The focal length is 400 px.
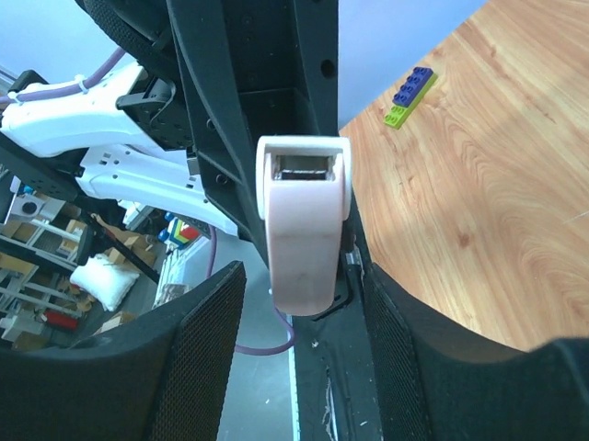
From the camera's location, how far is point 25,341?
4373 mm

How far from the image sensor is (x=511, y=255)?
35.8cm

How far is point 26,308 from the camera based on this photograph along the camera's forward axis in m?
4.39

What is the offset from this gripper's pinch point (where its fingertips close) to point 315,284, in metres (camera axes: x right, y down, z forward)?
(0.004, 0.003, -0.014)

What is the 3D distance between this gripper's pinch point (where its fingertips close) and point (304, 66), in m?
0.09

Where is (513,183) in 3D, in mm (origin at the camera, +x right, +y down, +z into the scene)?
(225, -38, 391)

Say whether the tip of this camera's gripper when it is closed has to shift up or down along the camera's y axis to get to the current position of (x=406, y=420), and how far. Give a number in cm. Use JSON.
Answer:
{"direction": "down", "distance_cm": 2.1}

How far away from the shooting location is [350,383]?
0.43m

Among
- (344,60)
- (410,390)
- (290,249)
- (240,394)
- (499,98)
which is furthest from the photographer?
(344,60)

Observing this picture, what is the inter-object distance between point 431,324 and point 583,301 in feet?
0.95

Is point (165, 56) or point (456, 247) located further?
point (456, 247)

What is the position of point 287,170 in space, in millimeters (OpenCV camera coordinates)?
(-2, -14, 113)

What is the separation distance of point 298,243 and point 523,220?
1.071 ft

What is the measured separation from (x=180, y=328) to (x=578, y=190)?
37.8 centimetres

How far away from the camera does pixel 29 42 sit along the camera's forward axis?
2.109ft

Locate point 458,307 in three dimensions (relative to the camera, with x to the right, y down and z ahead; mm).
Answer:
(160, 84, 375)

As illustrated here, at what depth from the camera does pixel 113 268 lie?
3651mm

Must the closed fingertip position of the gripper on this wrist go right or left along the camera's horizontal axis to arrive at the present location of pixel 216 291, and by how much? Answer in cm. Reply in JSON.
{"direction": "left", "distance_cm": 2.5}

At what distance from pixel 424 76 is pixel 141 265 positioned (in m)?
2.85

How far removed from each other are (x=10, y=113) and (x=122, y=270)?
11.633ft

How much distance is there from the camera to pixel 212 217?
0.47 m

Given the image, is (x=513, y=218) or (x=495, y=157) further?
(x=495, y=157)

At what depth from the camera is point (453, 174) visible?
0.46 m

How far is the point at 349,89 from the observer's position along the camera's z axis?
28.31 inches

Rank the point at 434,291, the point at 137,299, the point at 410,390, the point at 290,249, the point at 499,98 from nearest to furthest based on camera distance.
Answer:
1. the point at 410,390
2. the point at 290,249
3. the point at 434,291
4. the point at 499,98
5. the point at 137,299

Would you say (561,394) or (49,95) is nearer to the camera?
(561,394)

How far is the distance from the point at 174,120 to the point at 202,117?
0.410ft
